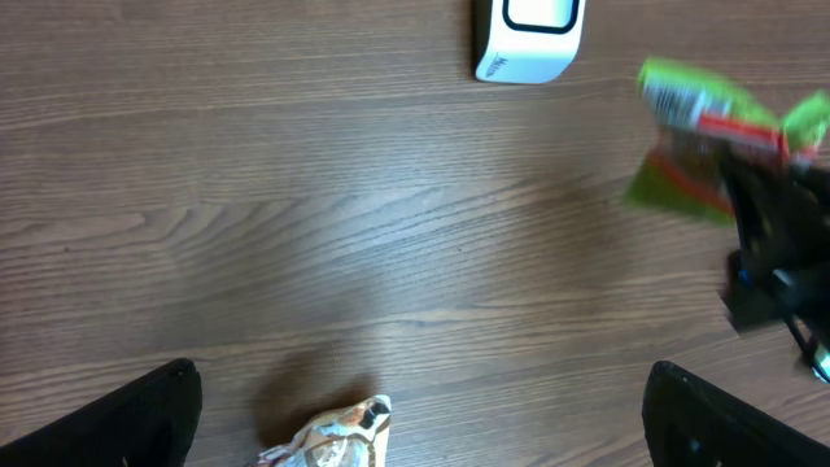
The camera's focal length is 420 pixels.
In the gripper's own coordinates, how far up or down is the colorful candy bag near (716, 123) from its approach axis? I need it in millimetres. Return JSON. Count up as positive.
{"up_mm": 21}
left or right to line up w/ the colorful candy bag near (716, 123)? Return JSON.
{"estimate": "right"}
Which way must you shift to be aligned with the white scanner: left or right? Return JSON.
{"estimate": "right"}
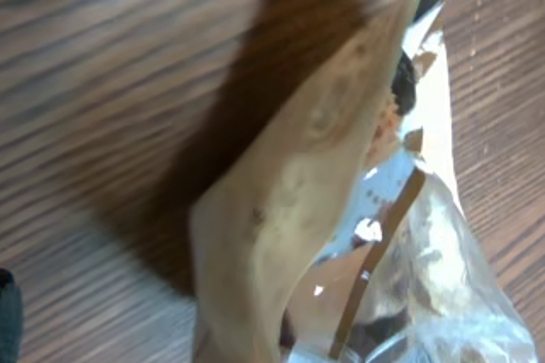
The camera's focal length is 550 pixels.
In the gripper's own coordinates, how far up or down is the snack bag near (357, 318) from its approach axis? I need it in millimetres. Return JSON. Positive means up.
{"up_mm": -10}
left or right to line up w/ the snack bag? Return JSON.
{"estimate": "right"}
